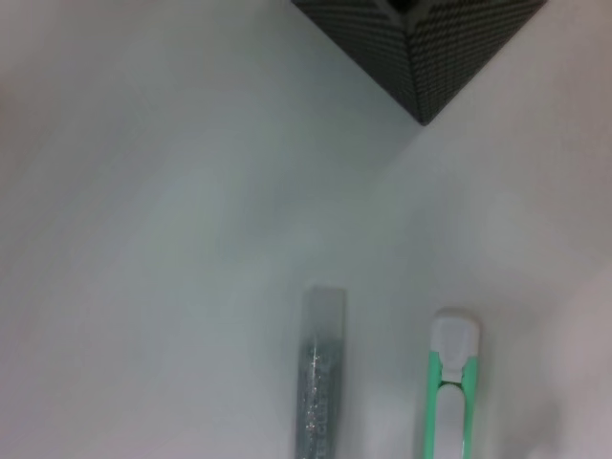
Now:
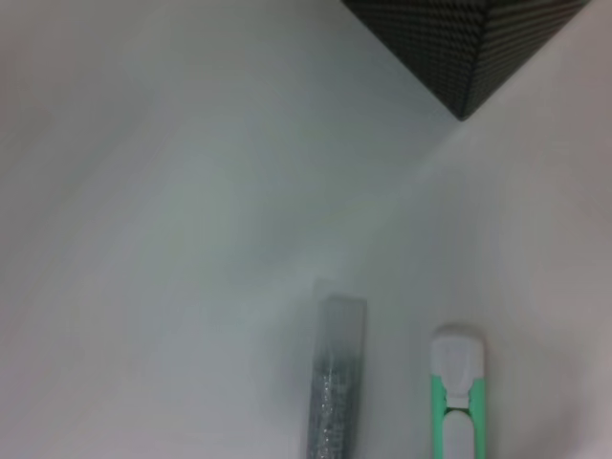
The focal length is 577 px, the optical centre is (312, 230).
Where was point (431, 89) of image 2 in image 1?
[396, 98]
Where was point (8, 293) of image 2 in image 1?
[23, 293]
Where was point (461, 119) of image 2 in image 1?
[423, 124]
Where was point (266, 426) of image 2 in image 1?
[259, 405]
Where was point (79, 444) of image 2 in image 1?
[92, 427]
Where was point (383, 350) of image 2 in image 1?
[362, 332]
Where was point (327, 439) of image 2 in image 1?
[313, 414]
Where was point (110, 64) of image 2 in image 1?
[110, 84]
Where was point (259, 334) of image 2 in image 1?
[250, 322]
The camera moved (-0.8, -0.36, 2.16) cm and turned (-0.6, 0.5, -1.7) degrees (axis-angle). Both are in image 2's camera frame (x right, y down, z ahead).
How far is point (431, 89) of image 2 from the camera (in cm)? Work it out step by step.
Match in image 1: (396, 98)
Lens distortion: small
Without the rotation = (396, 98) rotated by (0.6, -0.5, 1.7) degrees = (395, 94)
Disparity in x = 395 − 431 = -36 px
Pixels from centre = 395 − 312 = 83 px
Depth = (focal length × move right − pixels from centre × move ahead) ÷ disparity = (577 × (-0.8) − 83 × 2.16) ÷ (-36) = (-461.6 − 179.28) ÷ (-36) = -640.88 ÷ (-36) = 17.8 cm
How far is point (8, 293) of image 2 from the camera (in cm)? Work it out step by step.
Match in image 1: (23, 293)
Lens distortion: small
Without the rotation = (23, 293) rotated by (0.6, -0.5, 1.7) degrees = (15, 278)
Disparity in y = 278 − 293 = -15 px
Pixels from centre = 278 − 230 = 48 px
Depth = (focal length × move down − pixels from centre × move ahead) ÷ disparity = (577 × (-0.36) − 48 × 2.16) ÷ (-15) = (-207.72 − 103.68) ÷ (-15) = -311.4 ÷ (-15) = 20.8 cm
